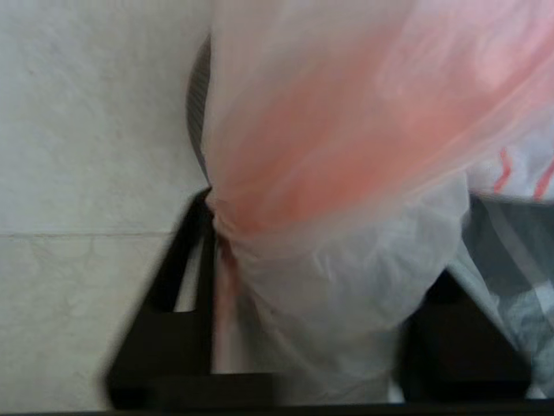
depth at pixel x=70, y=99 - 11.2 in
range to pixel x=118, y=269 - 14.0 in
pixel x=41, y=352–pixel x=54, y=378 distance - 1.5 in
sensor-to-pixel x=41, y=352 distance - 14.1 in
range to pixel x=54, y=378 - 14.8 in
pixel x=21, y=198 distance from lens - 11.7 in
depth at pixel x=11, y=288 - 12.7 in
